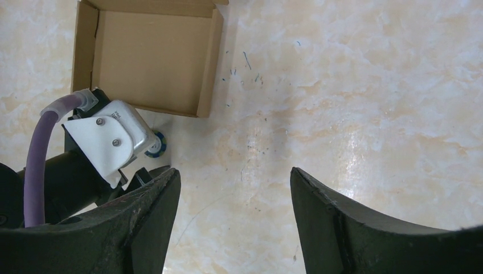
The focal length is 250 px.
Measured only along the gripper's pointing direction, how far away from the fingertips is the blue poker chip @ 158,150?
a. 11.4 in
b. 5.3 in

b. 5.3 in

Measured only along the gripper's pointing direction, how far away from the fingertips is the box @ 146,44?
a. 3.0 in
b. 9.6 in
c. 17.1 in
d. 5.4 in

b. 9.6 in

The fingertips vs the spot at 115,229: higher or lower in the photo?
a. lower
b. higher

b. higher

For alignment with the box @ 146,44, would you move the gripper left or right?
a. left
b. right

a. left

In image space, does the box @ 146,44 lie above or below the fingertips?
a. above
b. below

a. above

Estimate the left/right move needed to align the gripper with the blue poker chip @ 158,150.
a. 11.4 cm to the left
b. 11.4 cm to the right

a. 11.4 cm to the left

